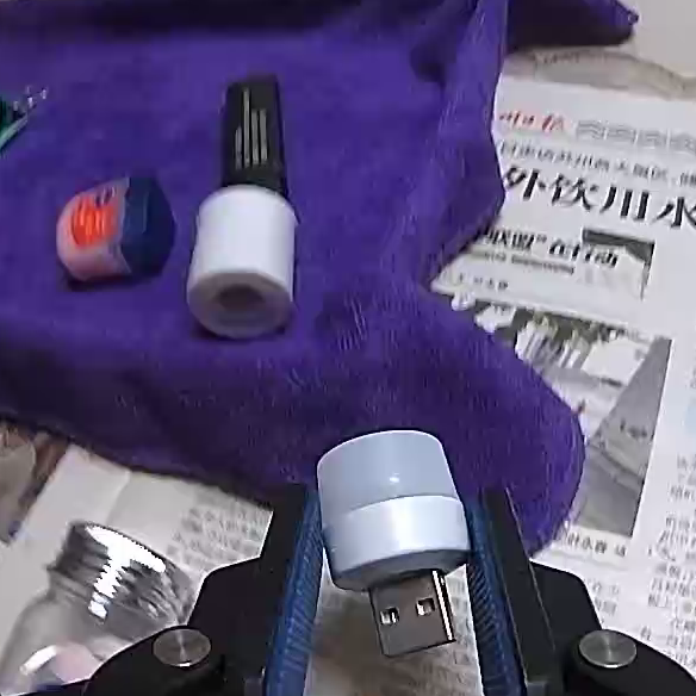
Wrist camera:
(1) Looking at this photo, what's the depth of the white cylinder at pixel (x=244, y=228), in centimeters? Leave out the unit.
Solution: 19.1
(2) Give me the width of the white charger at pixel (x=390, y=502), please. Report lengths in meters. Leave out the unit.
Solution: 0.022
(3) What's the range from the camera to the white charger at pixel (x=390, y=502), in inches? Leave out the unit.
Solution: 4.3
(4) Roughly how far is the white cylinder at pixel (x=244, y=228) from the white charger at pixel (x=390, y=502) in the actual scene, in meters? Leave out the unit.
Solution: 0.104
